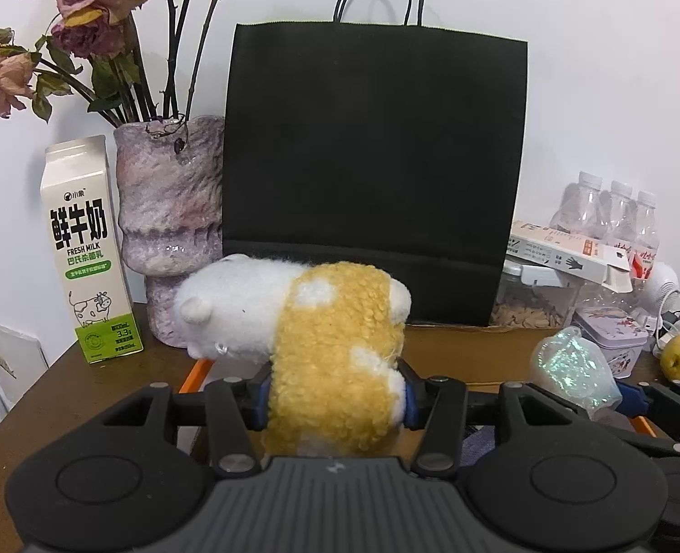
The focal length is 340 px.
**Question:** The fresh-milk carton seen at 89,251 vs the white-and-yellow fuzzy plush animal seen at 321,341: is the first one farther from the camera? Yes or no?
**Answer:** yes

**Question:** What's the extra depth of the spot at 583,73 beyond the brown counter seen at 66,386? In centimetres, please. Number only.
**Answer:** 3.8

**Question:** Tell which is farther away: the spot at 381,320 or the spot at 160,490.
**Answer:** spot at 381,320

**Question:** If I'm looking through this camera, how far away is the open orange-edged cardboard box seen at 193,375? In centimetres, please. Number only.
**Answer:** 20.0

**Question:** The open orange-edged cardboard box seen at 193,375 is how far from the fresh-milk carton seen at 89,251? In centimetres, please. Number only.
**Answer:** 17.7

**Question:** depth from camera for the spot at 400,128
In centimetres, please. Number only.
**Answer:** 24.4

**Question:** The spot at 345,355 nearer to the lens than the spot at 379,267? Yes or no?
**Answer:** yes

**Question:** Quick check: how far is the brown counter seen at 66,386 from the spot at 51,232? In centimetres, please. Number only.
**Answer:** 15.6

